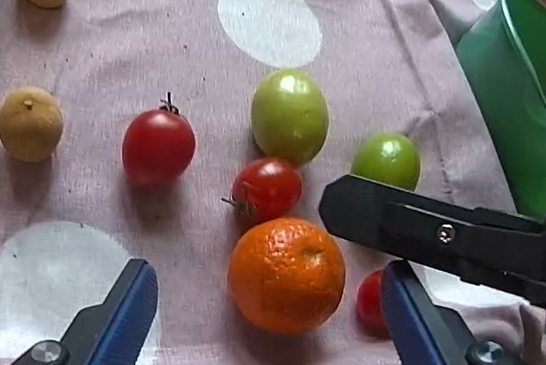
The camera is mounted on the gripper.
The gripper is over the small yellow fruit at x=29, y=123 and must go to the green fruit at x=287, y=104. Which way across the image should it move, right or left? right
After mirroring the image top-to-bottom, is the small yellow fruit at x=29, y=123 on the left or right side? left
